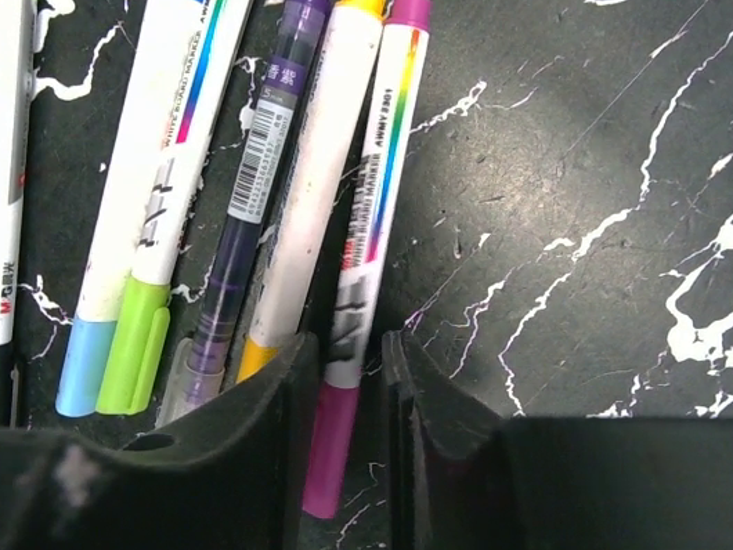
<question>Along the viewing direction, how far away is the spot at pixel 706,350? In mm, please. Return JSON.</question>
<answer>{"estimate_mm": 148}</answer>
<question>Along the viewing direction, how far away is the spot at pixel 357,141? In mm, please. Return JSON.</question>
<answer>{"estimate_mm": 139}</answer>
<question>Along the viewing direction, how far away is the spot at pixel 653,393? In mm, please. Return JSON.</question>
<answer>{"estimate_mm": 152}</answer>
<question>Along the viewing direction, how far away is the spot at pixel 155,120? In mm, please. Return JSON.</question>
<answer>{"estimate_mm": 136}</answer>
<question>Along the viewing direction, how far away is the spot at pixel 68,61? In mm, please. Return JSON.</question>
<answer>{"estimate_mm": 142}</answer>
